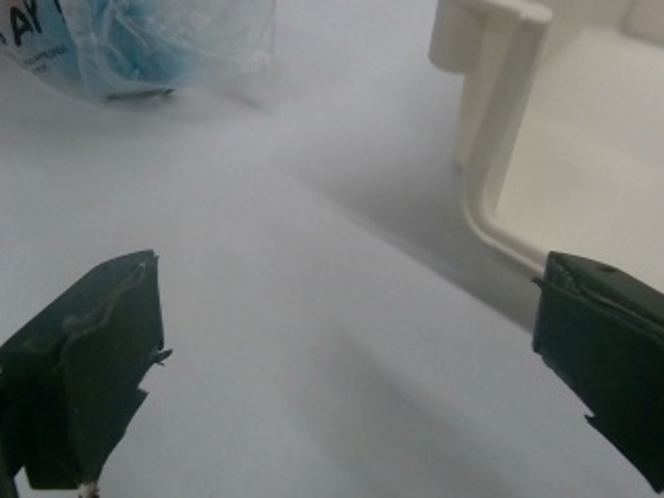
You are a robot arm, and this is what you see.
Input: Looking at this photo, what's the depth of the surface at (386, 227)? Give it in cm.
Output: Seen from the camera, the surface at (386, 227) lies at a depth of 18.0 cm.
Input: What is the Euclidean distance between the surface at (378, 378) and the surface at (386, 227)? Give it in cm.
Output: A string stretched from the surface at (378, 378) to the surface at (386, 227) would measure 6.2 cm.
Input: Looking at this photo, is the surface at (619, 345) farther from the camera than the surface at (370, 328)?
Output: no
Input: For the surface at (538, 465) and the surface at (19, 98), which is farther from the camera?
Output: Of the surface at (538, 465) and the surface at (19, 98), the one with the larger depth is the surface at (19, 98).
